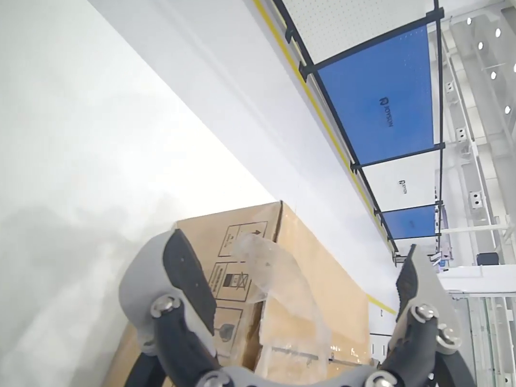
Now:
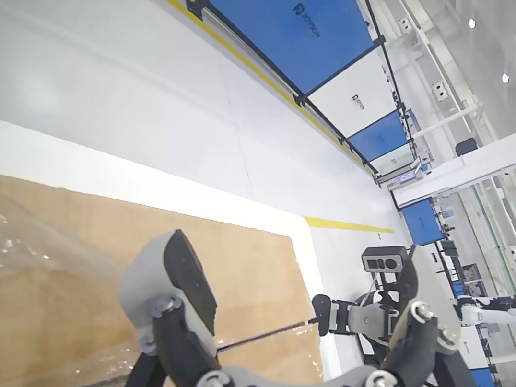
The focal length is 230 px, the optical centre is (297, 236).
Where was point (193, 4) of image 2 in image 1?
[303, 67]
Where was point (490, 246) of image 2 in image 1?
[485, 366]
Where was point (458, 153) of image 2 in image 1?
[478, 262]
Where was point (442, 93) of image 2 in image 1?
[478, 202]
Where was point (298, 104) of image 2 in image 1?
[351, 170]
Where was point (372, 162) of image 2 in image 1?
[396, 240]
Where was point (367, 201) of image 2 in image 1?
[381, 275]
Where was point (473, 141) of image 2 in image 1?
[496, 256]
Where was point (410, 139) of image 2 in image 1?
[438, 233]
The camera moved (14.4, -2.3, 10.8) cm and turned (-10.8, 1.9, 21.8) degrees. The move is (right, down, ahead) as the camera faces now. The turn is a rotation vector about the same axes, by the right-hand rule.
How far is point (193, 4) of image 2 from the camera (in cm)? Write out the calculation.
Match in image 1: (303, 67)
Lens distortion: too large to triangulate
Estimated depth ≈ 159.4 cm
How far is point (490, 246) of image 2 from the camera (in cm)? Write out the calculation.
Match in image 1: (485, 366)
Lens distortion: too large to triangulate
Estimated depth ≈ 524.1 cm
